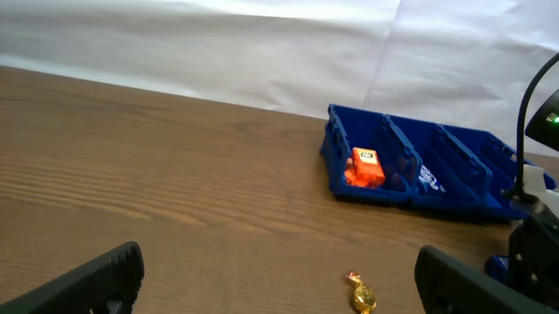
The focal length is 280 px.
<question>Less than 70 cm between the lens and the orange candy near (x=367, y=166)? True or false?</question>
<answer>True.</answer>
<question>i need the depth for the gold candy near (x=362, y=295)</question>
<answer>26.2 cm.</answer>
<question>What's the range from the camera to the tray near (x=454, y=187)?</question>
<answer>41.9 cm.</answer>
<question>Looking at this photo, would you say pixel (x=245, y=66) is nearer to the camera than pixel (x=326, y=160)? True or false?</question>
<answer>False.</answer>
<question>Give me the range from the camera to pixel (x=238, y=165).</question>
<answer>42.8 cm.</answer>
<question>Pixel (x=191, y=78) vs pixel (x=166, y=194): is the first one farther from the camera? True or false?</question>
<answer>True.</answer>
